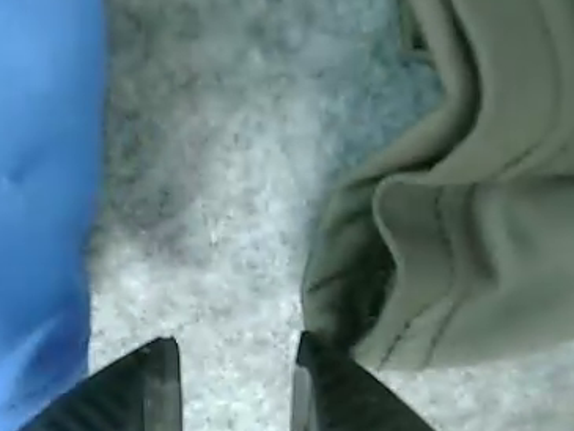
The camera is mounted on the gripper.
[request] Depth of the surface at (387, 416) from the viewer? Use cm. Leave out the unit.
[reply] 11.0
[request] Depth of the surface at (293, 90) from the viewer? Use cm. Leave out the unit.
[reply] 11.9
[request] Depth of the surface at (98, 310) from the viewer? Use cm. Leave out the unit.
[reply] 13.4
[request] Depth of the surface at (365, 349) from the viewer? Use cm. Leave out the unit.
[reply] 14.1
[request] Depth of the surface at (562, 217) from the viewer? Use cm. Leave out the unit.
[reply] 13.9
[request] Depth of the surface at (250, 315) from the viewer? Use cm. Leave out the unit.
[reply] 14.2
